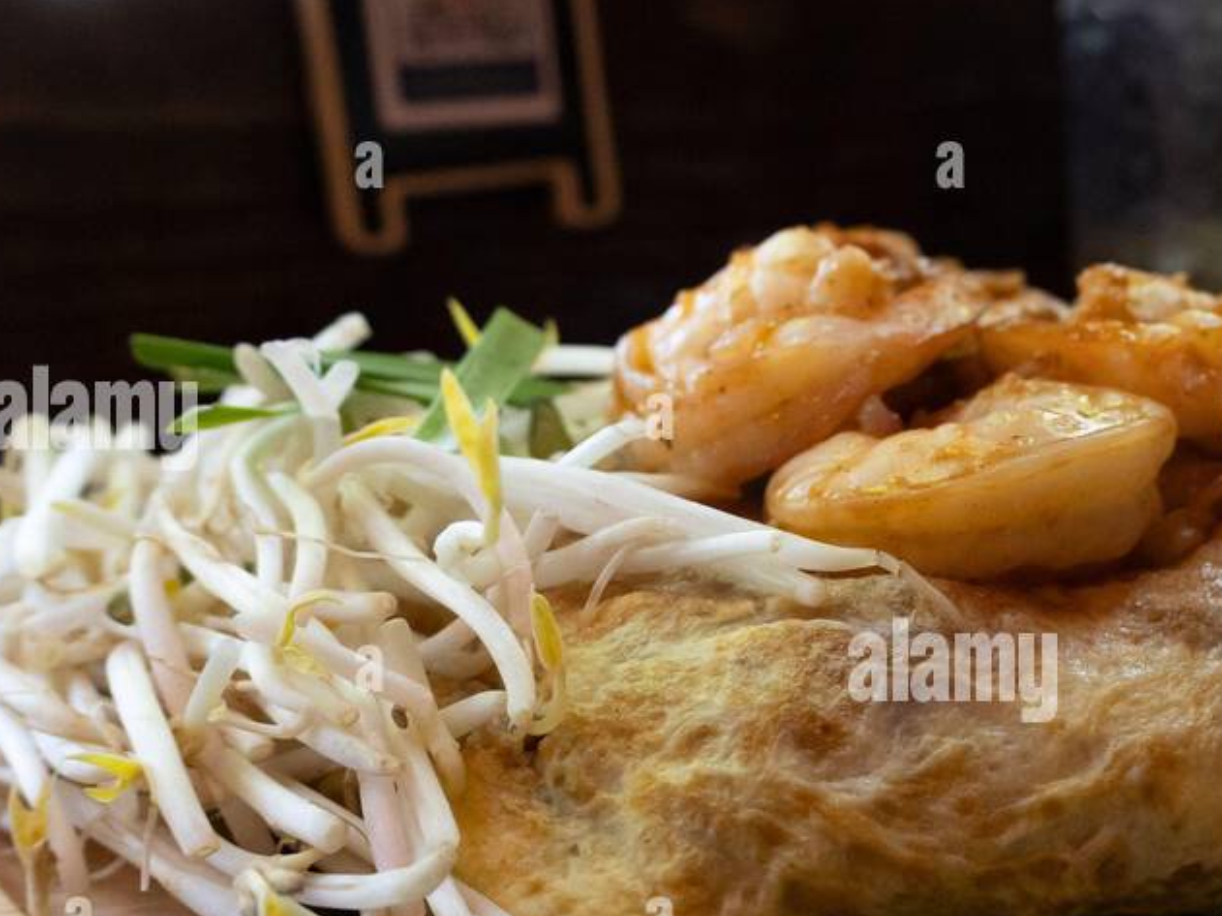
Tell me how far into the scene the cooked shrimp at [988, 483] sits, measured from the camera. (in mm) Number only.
389

